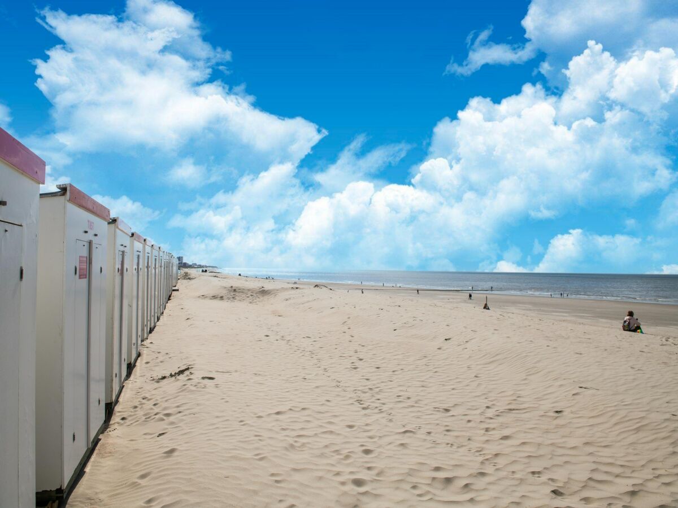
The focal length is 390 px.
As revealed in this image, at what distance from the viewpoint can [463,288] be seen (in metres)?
64.4

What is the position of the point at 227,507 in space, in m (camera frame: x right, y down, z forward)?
(-1.16, 2.66, 4.09)

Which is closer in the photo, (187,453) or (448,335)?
(187,453)

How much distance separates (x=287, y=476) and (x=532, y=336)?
1059 centimetres

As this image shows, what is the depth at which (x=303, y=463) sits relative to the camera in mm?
5109

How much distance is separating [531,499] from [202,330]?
1201cm

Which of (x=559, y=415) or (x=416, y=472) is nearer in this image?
(x=416, y=472)

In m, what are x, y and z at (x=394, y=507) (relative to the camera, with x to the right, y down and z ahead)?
(0.61, 2.81, 4.32)

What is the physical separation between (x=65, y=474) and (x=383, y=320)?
1360 cm

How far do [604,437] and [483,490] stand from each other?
10.1ft

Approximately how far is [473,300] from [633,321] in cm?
2096

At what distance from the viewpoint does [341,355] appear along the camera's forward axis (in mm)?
11492

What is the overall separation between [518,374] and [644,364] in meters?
3.41

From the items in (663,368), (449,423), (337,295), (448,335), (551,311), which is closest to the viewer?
(449,423)

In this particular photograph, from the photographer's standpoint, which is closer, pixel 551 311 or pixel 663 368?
pixel 663 368

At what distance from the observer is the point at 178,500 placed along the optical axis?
4195 mm

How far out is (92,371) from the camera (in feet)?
15.7

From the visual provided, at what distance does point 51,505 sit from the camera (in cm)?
375

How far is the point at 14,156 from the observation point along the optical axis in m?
2.63

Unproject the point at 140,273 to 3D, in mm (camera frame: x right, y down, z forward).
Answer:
(-4838, 476, 9562)

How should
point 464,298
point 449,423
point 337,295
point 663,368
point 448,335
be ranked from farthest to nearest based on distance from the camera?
point 464,298 → point 337,295 → point 448,335 → point 663,368 → point 449,423

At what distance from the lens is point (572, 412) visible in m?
7.37

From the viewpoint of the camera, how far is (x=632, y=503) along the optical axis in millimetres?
4832
